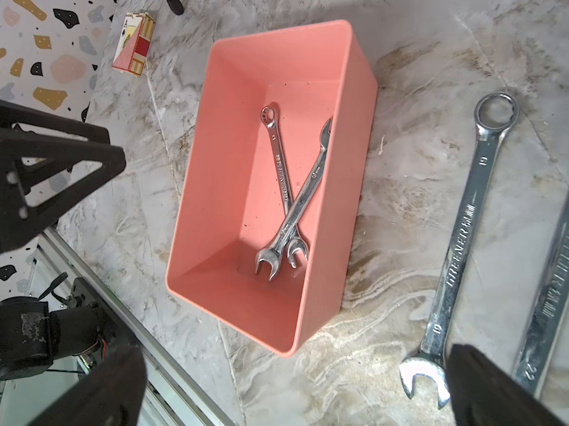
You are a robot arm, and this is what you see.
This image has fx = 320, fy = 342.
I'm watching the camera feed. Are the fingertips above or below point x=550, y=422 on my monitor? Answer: Above.
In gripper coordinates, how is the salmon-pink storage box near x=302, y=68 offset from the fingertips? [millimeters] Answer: Right 2 millimetres, up 37 millimetres, forward 271 millimetres.
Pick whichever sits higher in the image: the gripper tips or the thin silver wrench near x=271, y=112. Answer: The thin silver wrench near x=271, y=112.
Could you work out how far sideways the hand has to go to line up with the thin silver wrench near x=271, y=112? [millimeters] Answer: Left 33 millimetres.
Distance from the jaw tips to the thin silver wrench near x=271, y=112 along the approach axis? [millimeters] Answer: 293 millimetres.
